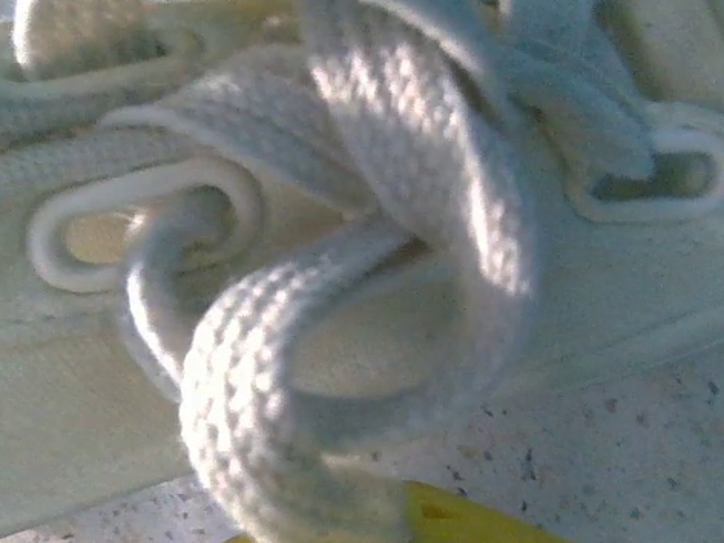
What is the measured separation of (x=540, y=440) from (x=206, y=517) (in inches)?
3.20

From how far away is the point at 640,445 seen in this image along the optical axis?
0.420 feet

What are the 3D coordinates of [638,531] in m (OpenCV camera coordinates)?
(0.061, 0.057, 0.126)

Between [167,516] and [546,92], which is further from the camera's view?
[167,516]

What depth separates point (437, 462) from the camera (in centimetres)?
13.5

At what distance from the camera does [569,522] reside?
5.09 inches

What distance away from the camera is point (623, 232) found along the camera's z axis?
83mm

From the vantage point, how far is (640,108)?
0.262 feet

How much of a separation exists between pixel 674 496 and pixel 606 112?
93mm

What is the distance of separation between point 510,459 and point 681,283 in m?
0.063

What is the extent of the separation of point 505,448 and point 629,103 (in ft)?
0.270

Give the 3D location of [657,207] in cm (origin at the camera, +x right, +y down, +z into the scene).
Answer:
(4.1, -0.9, 8.1)

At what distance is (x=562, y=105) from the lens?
2.97 inches

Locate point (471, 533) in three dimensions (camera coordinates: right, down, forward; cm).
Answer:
(1.3, 3.2, 7.1)

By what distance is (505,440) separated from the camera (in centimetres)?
13.3

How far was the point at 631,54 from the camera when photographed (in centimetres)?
8.7

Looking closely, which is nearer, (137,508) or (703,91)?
(703,91)

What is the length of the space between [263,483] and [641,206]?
0.061 m

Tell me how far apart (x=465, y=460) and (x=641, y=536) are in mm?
41

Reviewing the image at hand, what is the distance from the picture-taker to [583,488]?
12.9cm

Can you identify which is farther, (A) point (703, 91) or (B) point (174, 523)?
(B) point (174, 523)
